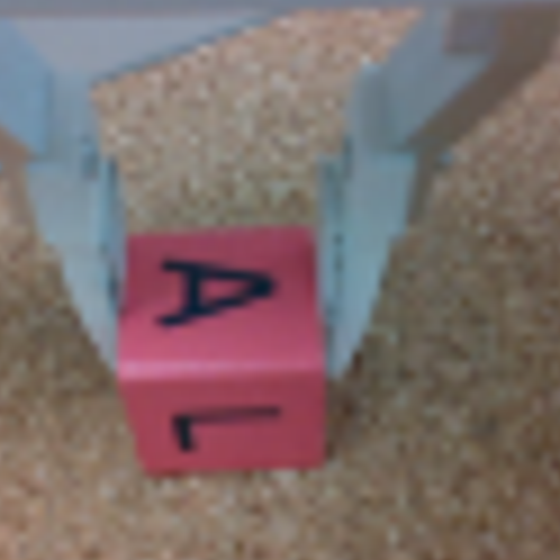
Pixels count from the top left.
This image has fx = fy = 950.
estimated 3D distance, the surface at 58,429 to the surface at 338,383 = 6 cm
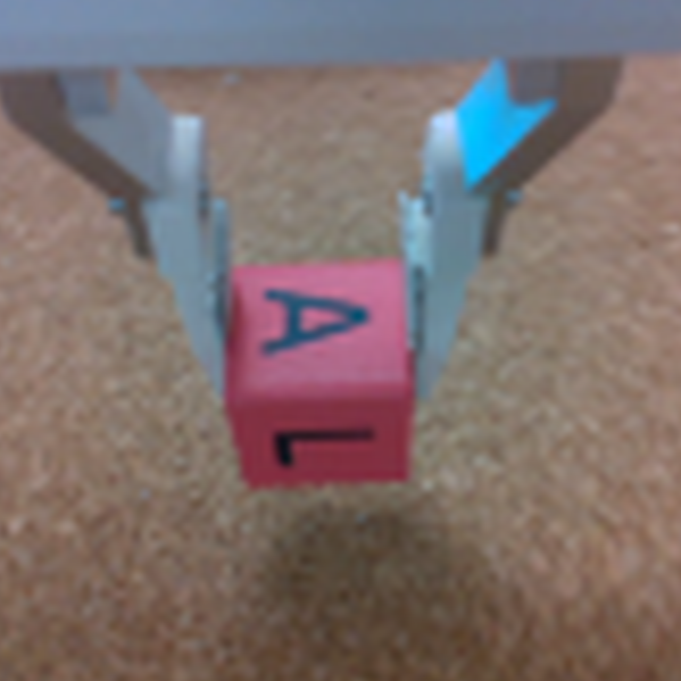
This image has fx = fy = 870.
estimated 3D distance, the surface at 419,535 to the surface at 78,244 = 17 cm
